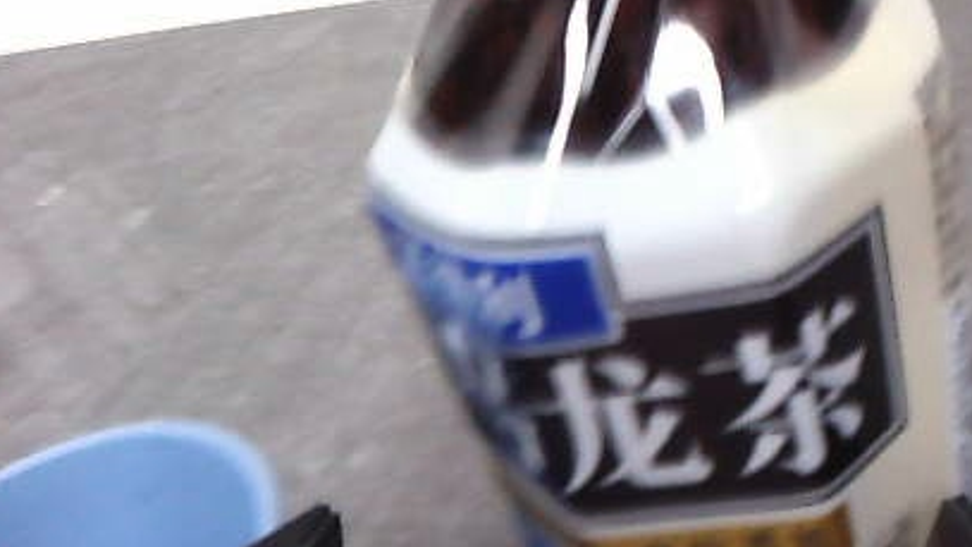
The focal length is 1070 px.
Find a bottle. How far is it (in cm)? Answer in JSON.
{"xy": [660, 168], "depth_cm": 9.0}
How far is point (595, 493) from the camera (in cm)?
11.3
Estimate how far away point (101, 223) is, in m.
0.510
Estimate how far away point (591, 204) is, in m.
0.092
